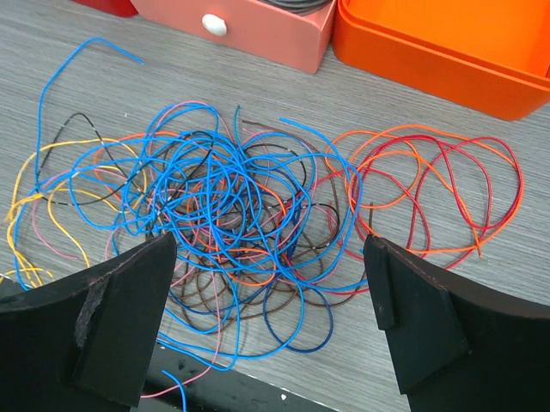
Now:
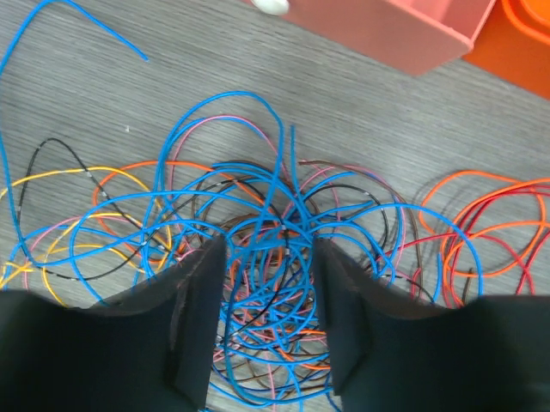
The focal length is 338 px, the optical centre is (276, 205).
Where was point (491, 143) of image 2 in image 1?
[373, 113]
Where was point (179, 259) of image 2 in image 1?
[150, 200]
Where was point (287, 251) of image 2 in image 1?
[227, 183]
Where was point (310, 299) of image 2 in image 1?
[248, 223]
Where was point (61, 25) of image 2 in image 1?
[93, 56]
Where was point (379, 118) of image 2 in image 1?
[294, 100]
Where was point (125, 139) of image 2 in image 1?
[123, 121]
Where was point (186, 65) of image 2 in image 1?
[169, 75]
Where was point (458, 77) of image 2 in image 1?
[344, 74]
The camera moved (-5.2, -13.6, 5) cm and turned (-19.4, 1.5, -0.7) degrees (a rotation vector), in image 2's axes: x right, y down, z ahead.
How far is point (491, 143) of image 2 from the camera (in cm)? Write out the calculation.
Same point in image 1: (373, 113)
Lens distortion: small
Corrected for the turn = (373, 113) rotated by (19.4, -1.5, 0.7) degrees = (381, -25)
Parallax in y = -25 - 143 = -168 px
Pixels from centre = -25 - 205 = -230 px
Depth = (focal length × move down - pixels from centre × move ahead) / parallax = (338 × (-13.6) - (-230) × 5) / (-168) = (-4596.8 - (-1150)) / (-168) = -3446.8 / (-168) = 20.5 cm
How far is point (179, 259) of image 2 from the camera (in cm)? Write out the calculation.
Same point in image 1: (150, 200)
Lens distortion: small
Corrected for the turn = (150, 200) rotated by (19.4, -1.5, 0.7) degrees = (132, 78)
Parallax in y = 78 - 259 = -181 px
Pixels from centre = 78 - 205 = -127 px
Depth = (focal length × move down - pixels from centre × move ahead) / parallax = (338 × (-13.6) - (-127) × 5) / (-181) = (-4596.8 - (-635)) / (-181) = -3961.8 / (-181) = 21.9 cm
